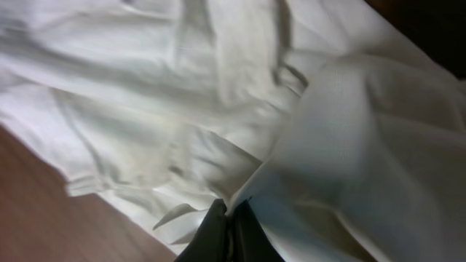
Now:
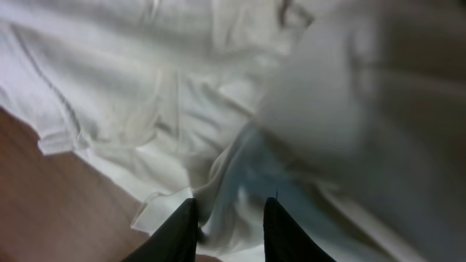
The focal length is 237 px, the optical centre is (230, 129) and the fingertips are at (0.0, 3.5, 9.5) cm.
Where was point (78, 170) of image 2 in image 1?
[99, 210]
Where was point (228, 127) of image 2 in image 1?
[233, 169]
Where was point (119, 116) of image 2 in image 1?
[138, 161]
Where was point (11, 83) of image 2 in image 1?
[46, 133]
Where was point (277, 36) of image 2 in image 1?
[273, 91]
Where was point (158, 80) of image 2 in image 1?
[171, 130]
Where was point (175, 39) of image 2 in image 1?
[187, 95]
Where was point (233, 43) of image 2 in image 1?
[237, 98]
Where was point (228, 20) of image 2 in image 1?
[231, 79]
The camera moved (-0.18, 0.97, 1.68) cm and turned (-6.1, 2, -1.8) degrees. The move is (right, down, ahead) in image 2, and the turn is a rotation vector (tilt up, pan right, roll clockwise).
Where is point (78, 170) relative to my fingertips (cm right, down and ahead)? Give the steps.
Same point in image 1: (99, 210)
Lens distortion: small
Corrected for the turn = (99, 210) rotated by (6.1, -2, 1.8) degrees = (90, 180)
Parallax in x = 90 − 78 = 12 px
Pixels from centre = 90 − 230 = -140 px
Depth = (focal length × move right − pixels from centre × move ahead) ÷ parallax = (237 × (-0.18) − (-140) × 1.68) ÷ 12 = (-42.66 − (-235.2)) ÷ 12 = 192.54 ÷ 12 = 16.0 cm
Right of the camera = (x − centre x) × depth ÷ focal length = (78 − 230) × 16.0 ÷ 237 = -10.3 cm
Down from the camera = (y − centre y) × depth ÷ focal length = (170 − 129) × 16.0 ÷ 237 = 2.8 cm
Offset = (right, down, depth) − fingertips = (-10.3, 2.8, 16.0) − (0.0, 3.5, 9.5) = (-10.3, -0.7, 6.5) cm
Between the fingers? no
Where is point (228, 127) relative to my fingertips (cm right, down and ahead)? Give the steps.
Same point in image 1: (233, 169)
Lens distortion: small
Corrected for the turn = (233, 169) rotated by (6.1, -2, 1.8) degrees = (224, 143)
Parallax in y = 143 − 127 = 16 px
Pixels from centre = 143 − 129 = 14 px
Depth = (focal length × move down − pixels from centre × move ahead) ÷ parallax = (237 × 0.97 − 14 × 1.68) ÷ 16 = (229.89 − 23.52) ÷ 16 = 206.37 ÷ 16 = 12.9 cm
Right of the camera = (x − centre x) × depth ÷ focal length = (228 − 230) × 12.9 ÷ 237 = -0.1 cm
Down from the camera = (y − centre y) × depth ÷ focal length = (127 − 129) × 12.9 ÷ 237 = -0.1 cm
Offset = (right, down, depth) − fingertips = (-0.1, -0.1, 12.9) − (0.0, 3.5, 9.5) = (-0.1, -3.6, 3.4) cm
Between the fingers? no
